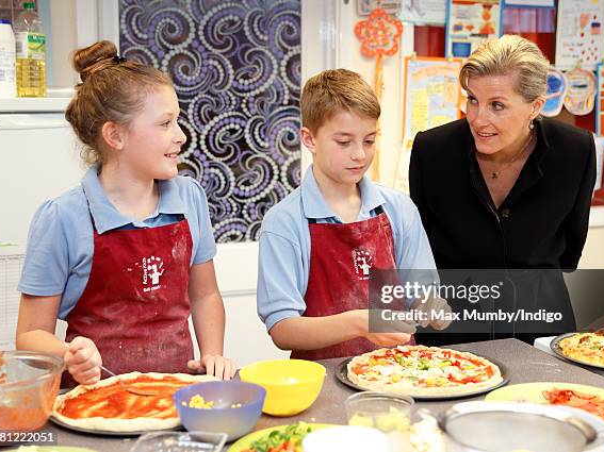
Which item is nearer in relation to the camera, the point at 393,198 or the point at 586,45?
the point at 393,198

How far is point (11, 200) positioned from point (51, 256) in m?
0.90

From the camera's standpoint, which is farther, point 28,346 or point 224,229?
point 224,229

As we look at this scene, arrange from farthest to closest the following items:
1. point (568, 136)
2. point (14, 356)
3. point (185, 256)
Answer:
point (568, 136), point (185, 256), point (14, 356)

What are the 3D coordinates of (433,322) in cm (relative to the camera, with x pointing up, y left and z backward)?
(-23, -31, -184)

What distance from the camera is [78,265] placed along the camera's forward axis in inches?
71.1

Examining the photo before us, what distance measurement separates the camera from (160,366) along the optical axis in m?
1.87

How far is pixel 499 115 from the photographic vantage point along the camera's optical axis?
2.17 metres

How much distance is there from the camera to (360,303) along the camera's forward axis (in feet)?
6.63

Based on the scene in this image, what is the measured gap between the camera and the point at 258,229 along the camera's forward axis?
358cm

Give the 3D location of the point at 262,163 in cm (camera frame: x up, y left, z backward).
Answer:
(28, 18, -355)

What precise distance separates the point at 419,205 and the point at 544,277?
1.43ft

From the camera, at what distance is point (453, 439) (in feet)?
3.75

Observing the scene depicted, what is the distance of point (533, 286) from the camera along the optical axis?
92.4 inches

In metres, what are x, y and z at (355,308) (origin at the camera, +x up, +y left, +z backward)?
(-0.21, -0.14, -2.01)

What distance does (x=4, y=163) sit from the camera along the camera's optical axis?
8.43 ft

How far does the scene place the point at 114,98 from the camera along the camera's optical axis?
74.0 inches

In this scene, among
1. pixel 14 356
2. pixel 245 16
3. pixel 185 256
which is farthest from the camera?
pixel 245 16

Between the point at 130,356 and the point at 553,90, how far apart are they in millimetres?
2807

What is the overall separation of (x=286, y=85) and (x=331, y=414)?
2.27m

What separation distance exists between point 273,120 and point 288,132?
88mm

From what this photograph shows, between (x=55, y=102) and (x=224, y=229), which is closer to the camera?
(x=55, y=102)

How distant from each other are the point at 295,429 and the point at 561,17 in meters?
3.17
